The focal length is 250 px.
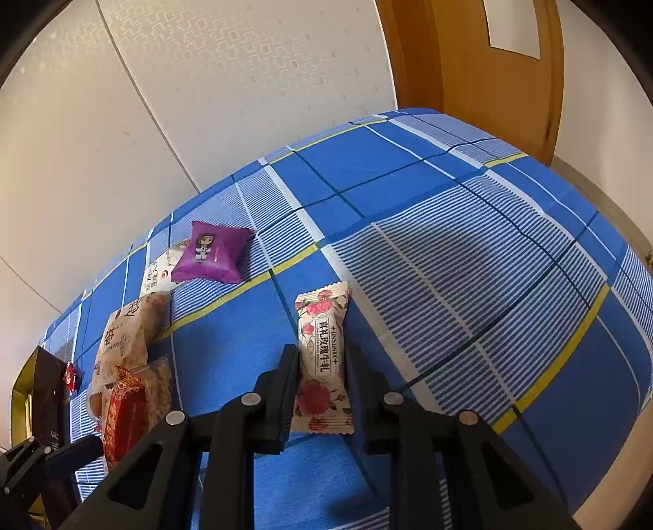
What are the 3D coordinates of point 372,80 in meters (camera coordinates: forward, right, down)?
(0.295, 0.080, -0.327)

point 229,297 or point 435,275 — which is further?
point 229,297

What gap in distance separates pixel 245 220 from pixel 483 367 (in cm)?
21.4

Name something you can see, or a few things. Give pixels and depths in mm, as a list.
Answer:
- rose-print nougat bar (322,355): 114 mm

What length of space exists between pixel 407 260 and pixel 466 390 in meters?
0.085

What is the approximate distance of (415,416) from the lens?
0.068 m

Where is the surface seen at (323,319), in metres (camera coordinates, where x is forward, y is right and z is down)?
(0.126, 0.001, 0.018)

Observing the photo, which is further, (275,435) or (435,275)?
(435,275)

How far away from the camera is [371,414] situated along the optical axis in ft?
0.237

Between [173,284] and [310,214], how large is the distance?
132 millimetres

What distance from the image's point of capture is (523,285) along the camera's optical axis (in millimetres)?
116

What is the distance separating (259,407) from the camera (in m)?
0.074

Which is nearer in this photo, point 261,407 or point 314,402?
point 261,407

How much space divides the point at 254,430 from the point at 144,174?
0.354 metres

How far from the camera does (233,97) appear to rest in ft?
0.805

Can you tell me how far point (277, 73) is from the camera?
9.61 inches

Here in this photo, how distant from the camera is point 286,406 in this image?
0.080m

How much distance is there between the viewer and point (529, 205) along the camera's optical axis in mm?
146
